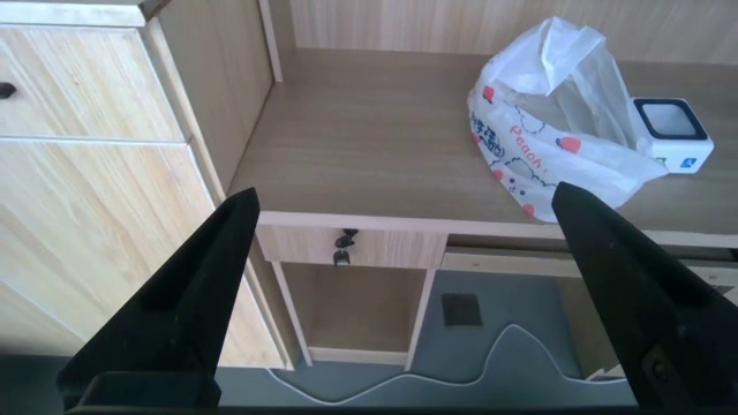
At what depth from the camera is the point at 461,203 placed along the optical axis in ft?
1.68

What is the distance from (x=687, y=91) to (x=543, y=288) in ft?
2.16

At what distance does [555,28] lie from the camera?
1.893 feet

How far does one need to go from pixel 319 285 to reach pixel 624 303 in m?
0.97

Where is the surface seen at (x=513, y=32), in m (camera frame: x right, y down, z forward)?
(0.277, -0.355, 0.720)

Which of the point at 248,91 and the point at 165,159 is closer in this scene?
the point at 165,159

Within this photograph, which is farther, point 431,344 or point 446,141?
point 431,344

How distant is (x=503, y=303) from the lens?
3.740 feet

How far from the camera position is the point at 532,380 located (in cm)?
101.3

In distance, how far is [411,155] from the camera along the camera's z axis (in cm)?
57.0

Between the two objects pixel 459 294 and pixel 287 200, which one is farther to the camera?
pixel 459 294

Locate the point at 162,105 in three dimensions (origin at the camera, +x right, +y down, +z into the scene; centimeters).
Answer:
(-20.7, -11.3, 37.7)

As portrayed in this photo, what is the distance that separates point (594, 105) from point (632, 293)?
23.42 inches

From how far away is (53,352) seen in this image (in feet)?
3.29

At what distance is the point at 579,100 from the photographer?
59.4 cm

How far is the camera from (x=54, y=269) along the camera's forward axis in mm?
639

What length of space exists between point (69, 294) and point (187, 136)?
1.746ft
